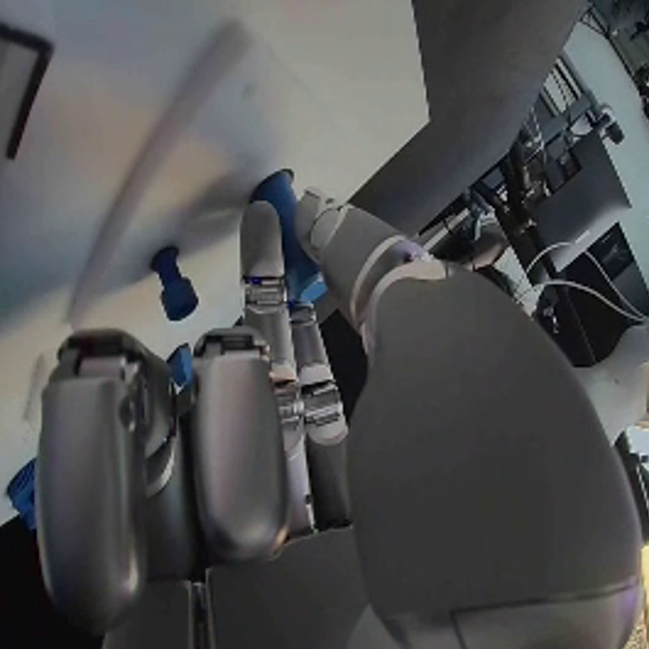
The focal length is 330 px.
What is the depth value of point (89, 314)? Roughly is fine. Point (89, 314) lies at roughly 11 centimetres from the camera.
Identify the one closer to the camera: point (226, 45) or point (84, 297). Looking at point (226, 45) and point (84, 297), the camera sits closer to point (226, 45).
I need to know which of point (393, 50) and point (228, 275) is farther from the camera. In this photo, of point (393, 50) and point (228, 275), the more distant one is point (228, 275).
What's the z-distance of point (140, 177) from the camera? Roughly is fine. Seen from the camera, point (140, 177) lies at a depth of 9 centimetres.
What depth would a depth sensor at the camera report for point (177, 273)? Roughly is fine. The camera is separated from point (177, 273) by 12 centimetres.
